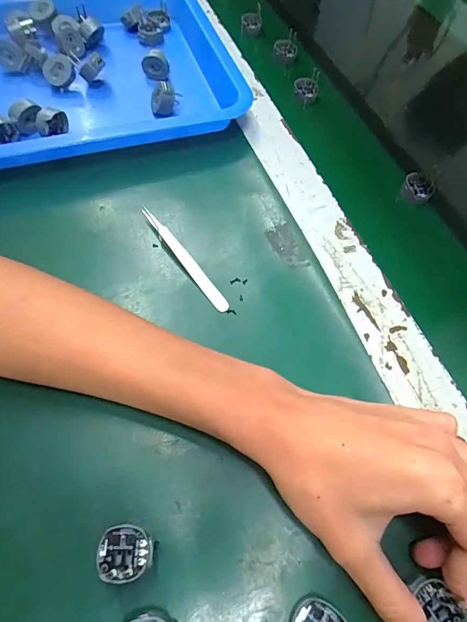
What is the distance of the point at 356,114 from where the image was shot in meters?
0.72

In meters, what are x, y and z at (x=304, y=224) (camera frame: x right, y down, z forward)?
(0.060, -0.073, 0.325)

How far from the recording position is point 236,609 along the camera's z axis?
0.666 feet

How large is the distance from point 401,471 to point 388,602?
6.5 centimetres

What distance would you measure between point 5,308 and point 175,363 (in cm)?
9.6

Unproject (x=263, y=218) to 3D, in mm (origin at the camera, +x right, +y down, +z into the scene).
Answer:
(25, -77, 324)

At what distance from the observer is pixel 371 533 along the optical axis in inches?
7.50

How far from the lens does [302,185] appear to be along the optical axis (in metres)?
0.35

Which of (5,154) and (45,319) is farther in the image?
(5,154)

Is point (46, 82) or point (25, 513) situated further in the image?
point (46, 82)

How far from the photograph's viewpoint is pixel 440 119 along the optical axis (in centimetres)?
116.1

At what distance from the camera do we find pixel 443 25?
970mm

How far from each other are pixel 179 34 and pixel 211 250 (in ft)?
1.09

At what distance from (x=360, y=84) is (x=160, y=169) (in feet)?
4.15

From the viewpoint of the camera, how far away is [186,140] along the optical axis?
380 mm

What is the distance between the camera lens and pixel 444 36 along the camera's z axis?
98.6 cm

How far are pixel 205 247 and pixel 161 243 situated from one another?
1.38 inches

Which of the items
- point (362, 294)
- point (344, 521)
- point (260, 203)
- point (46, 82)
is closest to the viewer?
point (344, 521)

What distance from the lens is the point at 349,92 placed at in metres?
0.68

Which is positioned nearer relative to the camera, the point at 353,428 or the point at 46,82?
the point at 353,428

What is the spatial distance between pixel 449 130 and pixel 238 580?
1.37 m

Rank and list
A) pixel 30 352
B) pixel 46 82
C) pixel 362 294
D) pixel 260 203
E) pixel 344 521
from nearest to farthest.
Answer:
pixel 344 521 → pixel 30 352 → pixel 362 294 → pixel 260 203 → pixel 46 82

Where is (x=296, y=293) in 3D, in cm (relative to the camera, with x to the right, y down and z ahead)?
(4.8, -1.3, 29.3)
